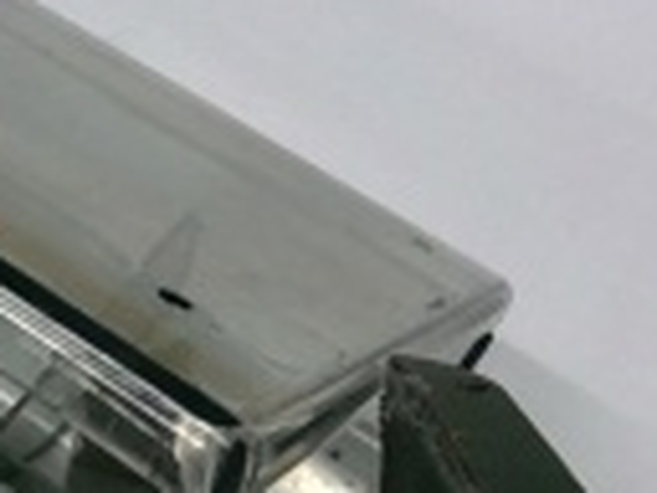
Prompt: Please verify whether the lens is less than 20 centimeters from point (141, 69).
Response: Nope

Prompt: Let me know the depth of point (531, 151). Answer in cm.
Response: I'd say 27.1 centimeters.

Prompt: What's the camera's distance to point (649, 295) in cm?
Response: Point (649, 295) sits about 25.1 centimeters away.

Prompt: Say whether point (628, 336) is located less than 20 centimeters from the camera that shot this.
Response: Nope

